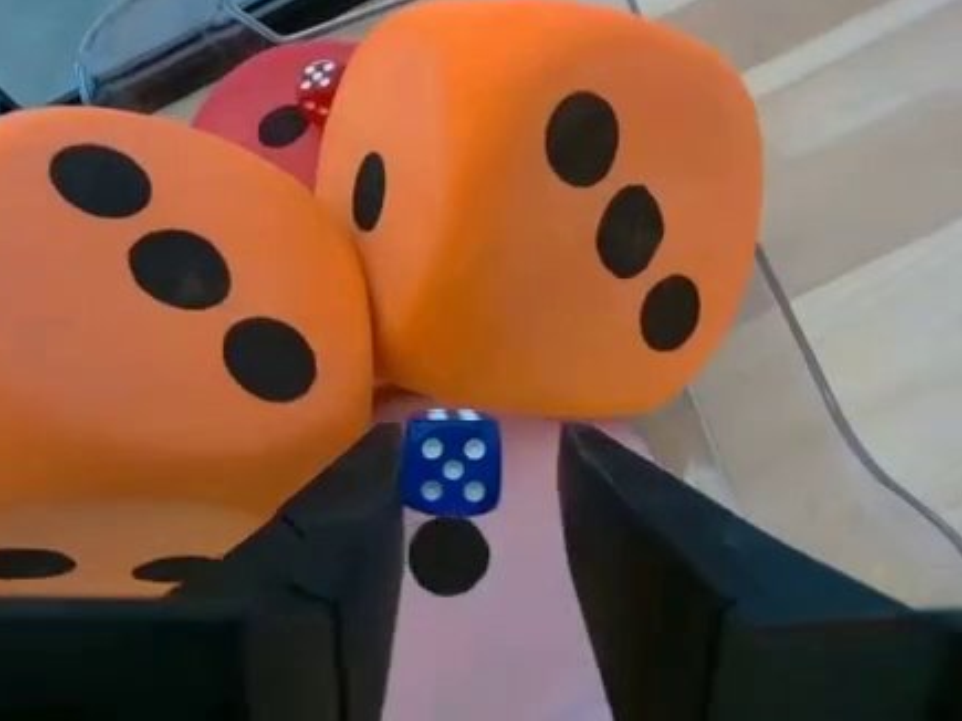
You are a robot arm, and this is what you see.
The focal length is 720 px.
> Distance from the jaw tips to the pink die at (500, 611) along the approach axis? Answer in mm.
About 17 mm.
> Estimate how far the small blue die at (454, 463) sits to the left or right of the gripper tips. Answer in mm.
Left: 3 mm.
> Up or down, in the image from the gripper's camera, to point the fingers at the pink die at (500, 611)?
Down.
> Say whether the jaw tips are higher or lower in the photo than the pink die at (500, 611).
Higher.
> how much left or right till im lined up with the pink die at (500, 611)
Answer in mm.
Right: 8 mm.
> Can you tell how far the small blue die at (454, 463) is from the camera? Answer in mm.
About 104 mm.
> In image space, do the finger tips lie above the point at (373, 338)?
No.
